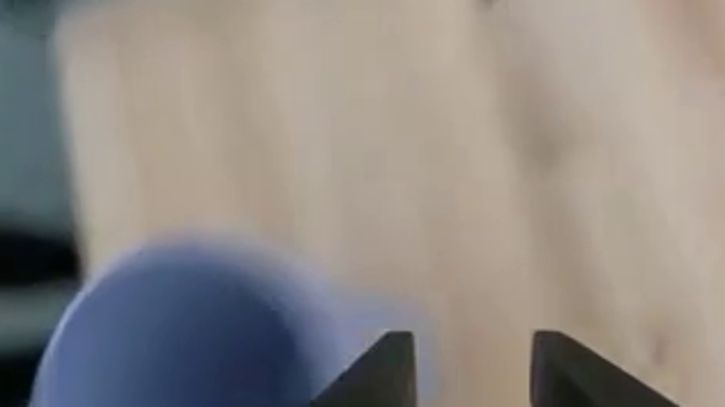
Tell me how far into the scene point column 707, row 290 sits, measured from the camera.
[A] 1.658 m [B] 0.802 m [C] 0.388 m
[C] 0.388 m
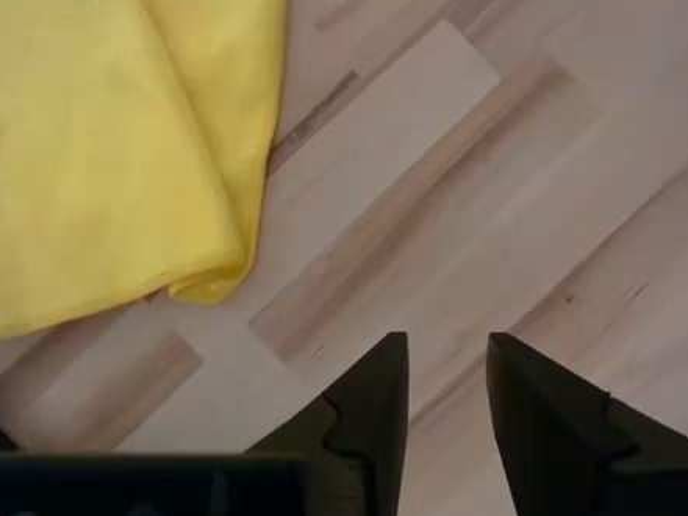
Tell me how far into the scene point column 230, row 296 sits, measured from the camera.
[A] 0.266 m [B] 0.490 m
[A] 0.266 m
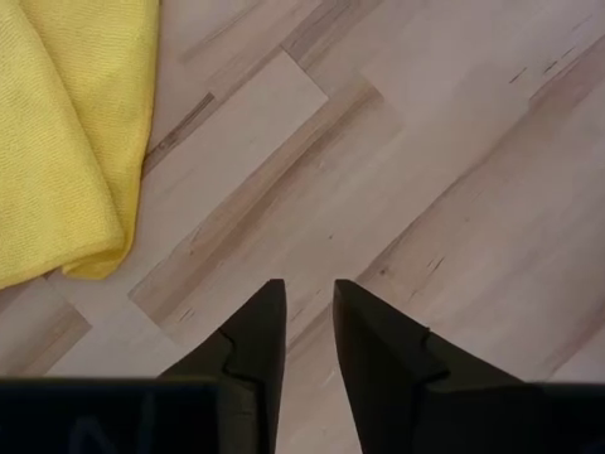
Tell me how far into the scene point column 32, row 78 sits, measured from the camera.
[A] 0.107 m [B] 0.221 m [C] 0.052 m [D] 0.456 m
[B] 0.221 m
